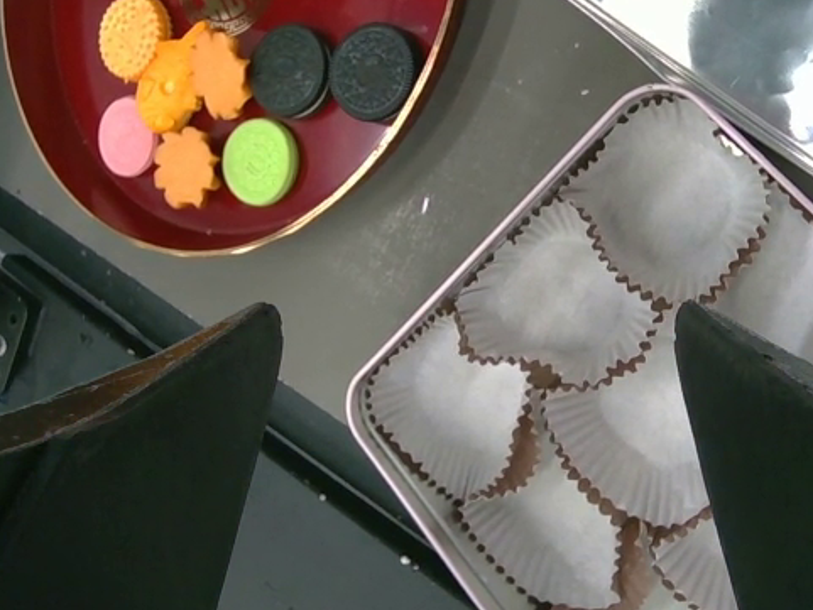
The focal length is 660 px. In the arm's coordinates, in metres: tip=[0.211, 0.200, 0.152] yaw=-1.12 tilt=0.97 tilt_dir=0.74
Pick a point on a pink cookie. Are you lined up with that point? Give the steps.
Pink cookie: pixel (127, 144)
Spot straight below the gripper: (600, 290)
Gap right in the image ≈ -0.269 m
Gap up in the image ≈ 0.075 m
Image right, in the arm's axes = (cos(yaw), sin(yaw)) = (cos(-1.12), sin(-1.12)) = (0.436, -0.900)
Image up, in the arm's axes = (-sin(yaw), cos(yaw)) = (0.900, 0.436)
Move = gap right · image right + gap up · image up = -0.269 · (0.436, -0.900) + 0.075 · (0.900, 0.436) = (-0.050, 0.275) m
New position = tip + move = (0.211, 0.200) + (-0.050, 0.275) = (0.161, 0.475) m
Distance to move = √((-0.050)² + 0.275²) = 0.280 m
Lined up (within 0.02 m)? 0.280 ≥ 0.02, so no
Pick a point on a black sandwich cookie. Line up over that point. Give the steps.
Black sandwich cookie: pixel (288, 65)
Spot straight below the gripper: (600, 290)
Gap right in the image ≈ -0.150 m
Gap up in the image ≈ 0.105 m
Image right, in the arm's axes = (cos(yaw), sin(yaw)) = (cos(-1.12), sin(-1.12)) = (0.436, -0.900)
Image up, in the arm's axes = (-sin(yaw), cos(yaw)) = (0.900, 0.436)
Move = gap right · image right + gap up · image up = -0.150 · (0.436, -0.900) + 0.105 · (0.900, 0.436) = (0.029, 0.181) m
New position = tip + move = (0.211, 0.200) + (0.029, 0.181) = (0.240, 0.381) m
Distance to move = √(0.029² + 0.181²) = 0.183 m
Lined up before moving (within 0.02 m)? 0.183 ≥ 0.02, so no
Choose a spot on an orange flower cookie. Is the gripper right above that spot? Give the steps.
Orange flower cookie: pixel (186, 163)
Spot straight below the gripper: (600, 290)
Gap right in the image ≈ -0.216 m
Gap up in the image ≈ 0.061 m
Image right, in the arm's axes = (cos(yaw), sin(yaw)) = (cos(-1.12), sin(-1.12)) = (0.436, -0.900)
Image up, in the arm's axes = (-sin(yaw), cos(yaw)) = (0.900, 0.436)
Move = gap right · image right + gap up · image up = -0.216 · (0.436, -0.900) + 0.061 · (0.900, 0.436) = (-0.039, 0.221) m
New position = tip + move = (0.211, 0.200) + (-0.039, 0.221) = (0.172, 0.421) m
Distance to move = √((-0.039)² + 0.221²) = 0.224 m
Lined up (within 0.02 m)? 0.224 ≥ 0.02, so no
